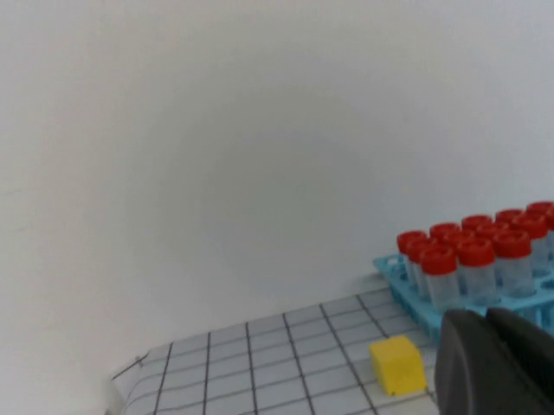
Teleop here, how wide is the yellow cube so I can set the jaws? 0.047 m
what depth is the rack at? 0.538 m
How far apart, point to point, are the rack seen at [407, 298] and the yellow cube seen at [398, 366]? 0.095 m
